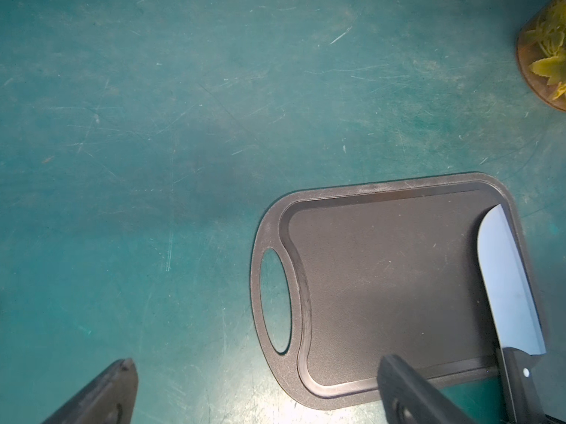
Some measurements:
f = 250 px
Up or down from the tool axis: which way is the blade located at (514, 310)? down
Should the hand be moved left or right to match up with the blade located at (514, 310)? right
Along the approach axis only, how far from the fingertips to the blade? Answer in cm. 13cm
